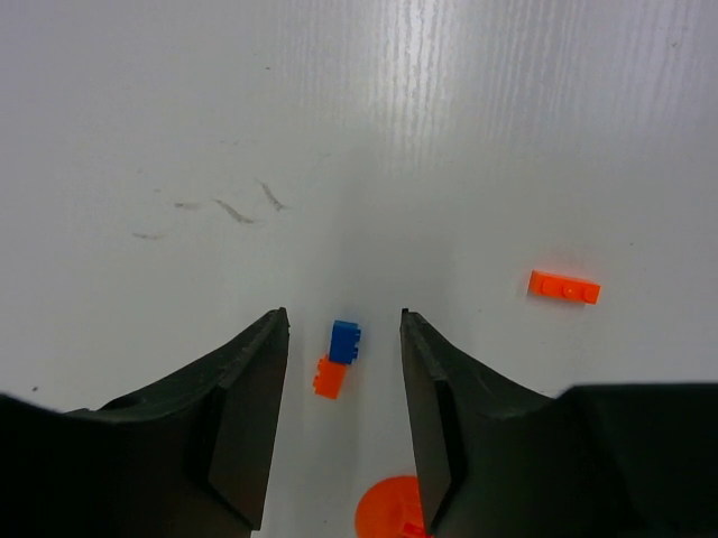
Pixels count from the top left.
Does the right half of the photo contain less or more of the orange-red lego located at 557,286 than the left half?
more
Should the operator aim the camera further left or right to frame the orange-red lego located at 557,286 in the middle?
right
